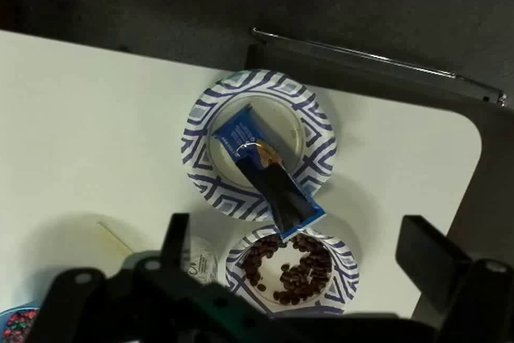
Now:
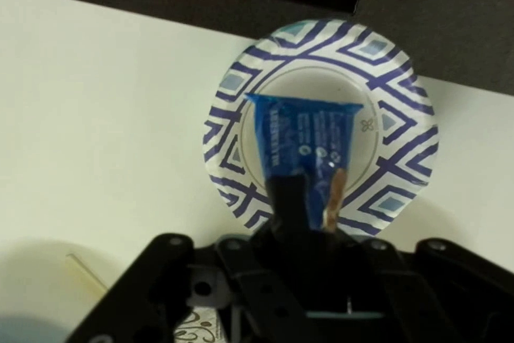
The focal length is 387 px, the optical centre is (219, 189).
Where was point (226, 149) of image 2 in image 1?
[197, 154]
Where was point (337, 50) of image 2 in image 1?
[267, 88]
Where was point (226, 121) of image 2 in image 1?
[196, 137]
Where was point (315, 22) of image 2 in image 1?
[249, 72]
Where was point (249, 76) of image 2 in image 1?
[208, 108]
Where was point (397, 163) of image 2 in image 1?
[313, 161]
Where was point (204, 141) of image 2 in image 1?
[182, 151]
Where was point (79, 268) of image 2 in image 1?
[104, 233]
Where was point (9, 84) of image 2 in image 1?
[49, 110]
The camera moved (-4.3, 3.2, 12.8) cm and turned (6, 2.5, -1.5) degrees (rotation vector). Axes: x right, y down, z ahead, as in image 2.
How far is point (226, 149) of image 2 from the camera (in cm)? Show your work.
Match in image 1: (197, 154)
Lens distortion: small
Without the rotation = (197, 154) rotated by (-6, -2.5, 1.5) degrees = (181, 194)
Parallax in x = 181 - 226 = -45 px
Pixels from centre = 181 - 219 = -38 px
Depth = (focal length * move right - pixels from centre * move ahead) / parallax = (387 * (-4.3) - (-38) * 12.8) / (-45) = (-1664.1 - (-486.4)) / (-45) = -1177.7 / (-45) = 26.2 cm
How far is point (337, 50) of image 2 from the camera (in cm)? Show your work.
Match in image 1: (267, 88)
Lens distortion: small
Without the rotation = (267, 88) rotated by (-6, -2.5, 1.5) degrees = (251, 132)
Parallax in x = 251 - 337 = -86 px
Pixels from centre = 251 - 219 = 32 px
Depth = (focal length * move right - pixels from centre * move ahead) / parallax = (387 * (-4.3) - 32 * 12.8) / (-86) = (-1664.1 - 409.6) / (-86) = -2073.7 / (-86) = 24.1 cm
